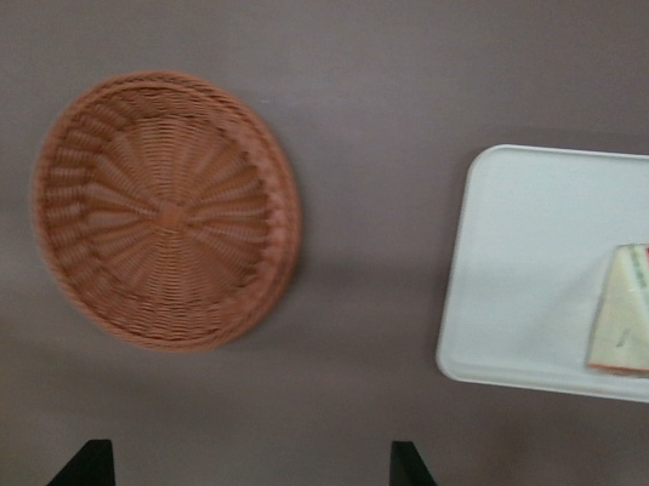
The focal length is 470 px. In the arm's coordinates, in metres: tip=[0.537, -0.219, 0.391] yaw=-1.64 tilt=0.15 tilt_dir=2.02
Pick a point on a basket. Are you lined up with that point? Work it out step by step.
Basket: at (166, 209)
Going straight down, the gripper lands at: (321, 262)
Offset right in the picture ~ -0.174 m
Offset up in the picture ~ 0.062 m
Picture right, in the arm's axes = (cos(yaw), sin(yaw)) = (cos(-1.64), sin(-1.64)) = (-0.069, -0.998)
Picture up, in the arm's axes = (-sin(yaw), cos(yaw)) = (0.998, -0.069)
Move = offset right * picture right + offset up * picture up = -0.174 * (-0.069, -0.998) + 0.062 * (0.998, -0.069) = (0.074, 0.169) m
Goal = tip + move = (0.537, -0.219) + (0.074, 0.169) = (0.611, -0.050) m
Length of the move = sqrt(0.074**2 + 0.169**2) = 0.184 m
Lined up (within 0.02 m)? 0.184 >= 0.02, so no
